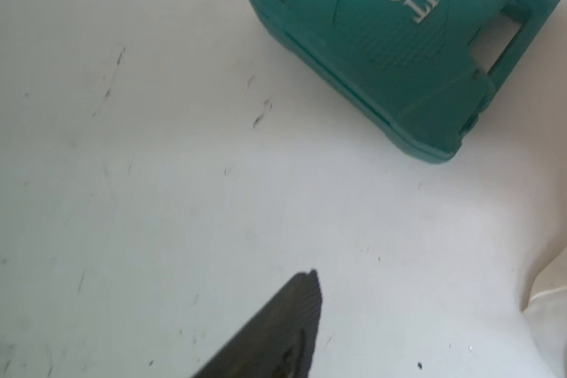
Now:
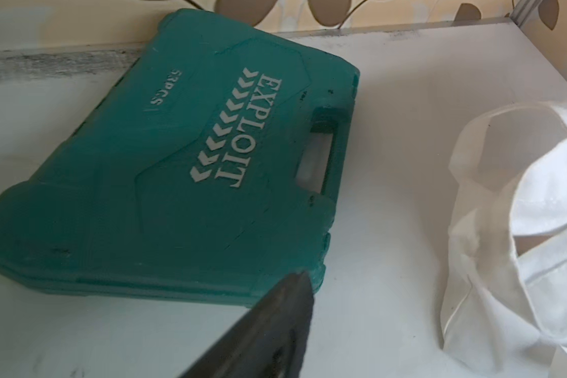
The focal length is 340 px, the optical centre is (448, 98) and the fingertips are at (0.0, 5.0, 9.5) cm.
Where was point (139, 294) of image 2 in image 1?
[319, 71]
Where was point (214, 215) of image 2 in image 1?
[390, 36]
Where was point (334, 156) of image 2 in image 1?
[514, 44]
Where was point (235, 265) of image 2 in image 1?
[388, 91]
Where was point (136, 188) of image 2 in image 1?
out of view
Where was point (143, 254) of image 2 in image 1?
[329, 36]
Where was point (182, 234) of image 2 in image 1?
[360, 37]
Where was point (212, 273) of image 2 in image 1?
[369, 86]
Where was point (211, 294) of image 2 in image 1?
[363, 103]
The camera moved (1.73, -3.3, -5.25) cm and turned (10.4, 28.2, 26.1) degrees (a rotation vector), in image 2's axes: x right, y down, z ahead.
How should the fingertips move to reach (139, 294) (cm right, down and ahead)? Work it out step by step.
In image 1: (319, 71)
Lens distortion: small
With the camera's turn undone = (319, 71) rotated by (-10.4, -28.2, -26.1) degrees = (77, 270)
Shift in x = 77 − 139 = -62 px
Pixels from centre = 77 − 448 = -371 px
Depth = (focal length × move right − pixels from centre × move ahead) / shift = (340 × 1.73 − (-371) × (-5.25)) / (-62) = (588.2 − 1947.75) / (-62) = -1359.55 / (-62) = 21.9 cm
Right of the camera ≈ -20.0 cm
Down from the camera ≈ 11.9 cm
Offset = (right, down, depth) − fingertips = (-20.0, 11.9, 21.9) − (0.0, 5.0, 9.5) = (-20.0, 6.9, 12.4) cm
Between the fingers? no
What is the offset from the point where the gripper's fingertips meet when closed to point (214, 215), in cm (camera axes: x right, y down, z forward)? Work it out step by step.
In image 1: (390, 36)
Lens distortion: small, but non-square pixels can throw off triangulation
Estimated depth ≈ 24.1 cm
Right of the camera ≈ -16.7 cm
Down from the camera ≈ 7.8 cm
Offset = (right, down, depth) − fingertips = (-16.7, 7.8, 24.1) − (0.0, 5.0, 9.5) = (-16.7, 2.8, 14.6) cm
Between the fingers? no
